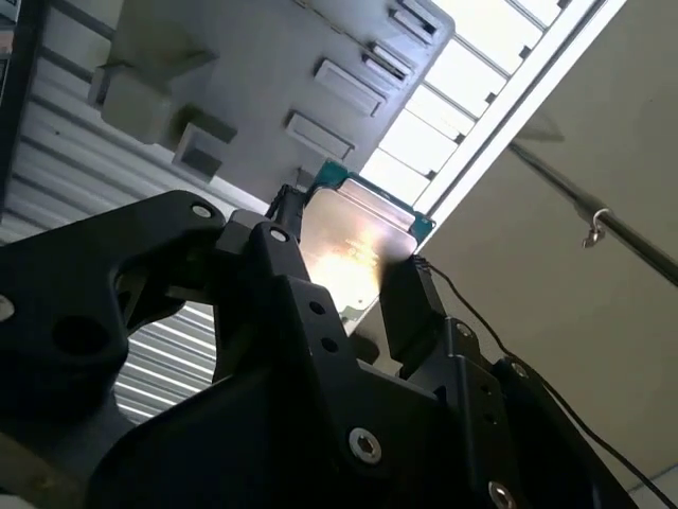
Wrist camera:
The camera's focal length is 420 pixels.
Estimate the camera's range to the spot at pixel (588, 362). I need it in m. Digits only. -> 1.626
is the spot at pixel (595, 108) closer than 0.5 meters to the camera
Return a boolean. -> false
